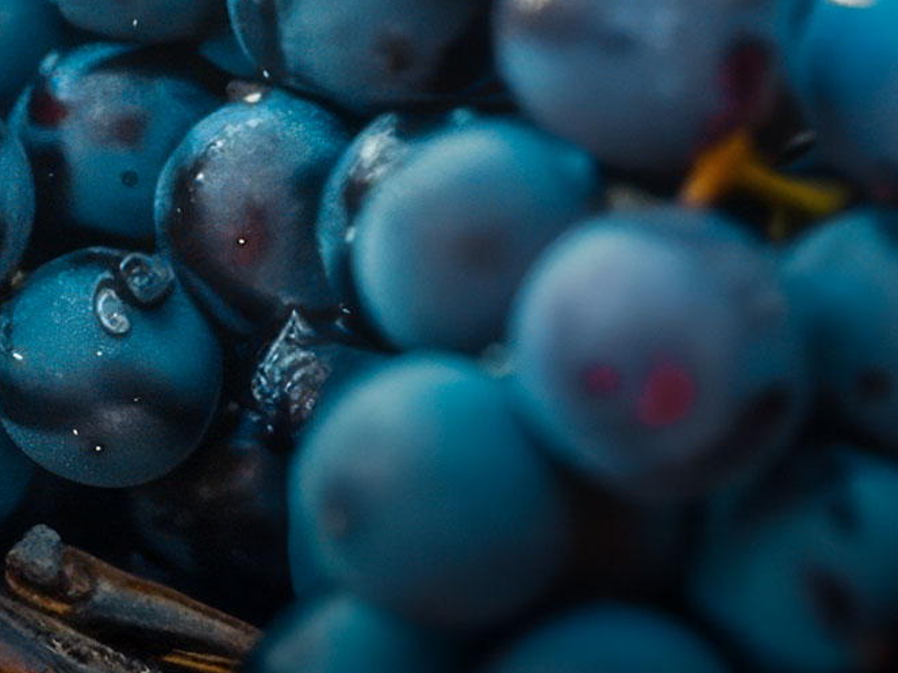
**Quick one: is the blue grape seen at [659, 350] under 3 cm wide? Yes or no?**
yes

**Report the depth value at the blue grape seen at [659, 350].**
140 mm

